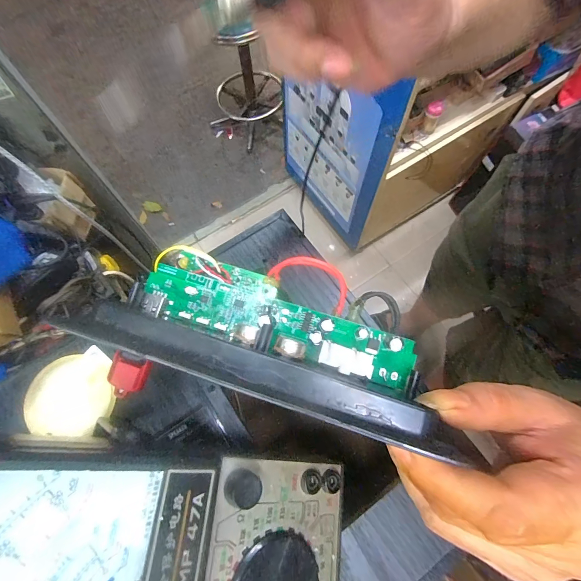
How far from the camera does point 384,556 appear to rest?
194mm

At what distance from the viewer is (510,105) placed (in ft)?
3.563

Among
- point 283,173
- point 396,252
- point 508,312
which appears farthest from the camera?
point 283,173

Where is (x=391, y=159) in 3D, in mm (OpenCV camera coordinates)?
(292, -379, 974)

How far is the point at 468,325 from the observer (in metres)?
0.910

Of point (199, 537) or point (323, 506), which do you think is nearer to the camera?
point (199, 537)

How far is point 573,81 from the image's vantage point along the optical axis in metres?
1.128

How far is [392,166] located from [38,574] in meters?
1.057

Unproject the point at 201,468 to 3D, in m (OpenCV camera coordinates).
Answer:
(-0.036, 0.072, 0.135)

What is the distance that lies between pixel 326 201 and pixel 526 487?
4.272 feet

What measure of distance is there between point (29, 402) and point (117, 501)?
14.5 cm

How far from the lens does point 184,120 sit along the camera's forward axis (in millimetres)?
1832

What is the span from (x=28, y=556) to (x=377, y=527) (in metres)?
0.174

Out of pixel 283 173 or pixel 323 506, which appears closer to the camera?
pixel 323 506

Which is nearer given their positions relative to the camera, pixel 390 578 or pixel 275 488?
pixel 275 488

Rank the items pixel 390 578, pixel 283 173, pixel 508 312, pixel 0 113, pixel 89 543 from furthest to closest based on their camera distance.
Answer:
pixel 283 173 → pixel 508 312 → pixel 0 113 → pixel 390 578 → pixel 89 543

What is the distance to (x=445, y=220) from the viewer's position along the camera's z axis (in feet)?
4.533

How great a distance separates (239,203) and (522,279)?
139.2cm

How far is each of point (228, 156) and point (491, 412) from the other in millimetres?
1880

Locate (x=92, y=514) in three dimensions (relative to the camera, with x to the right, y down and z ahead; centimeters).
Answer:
(-7.1, 8.0, 11.9)

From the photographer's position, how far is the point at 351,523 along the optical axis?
7.96 inches

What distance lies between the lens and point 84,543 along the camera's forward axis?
4.58 inches

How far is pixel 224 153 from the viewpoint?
181.3cm
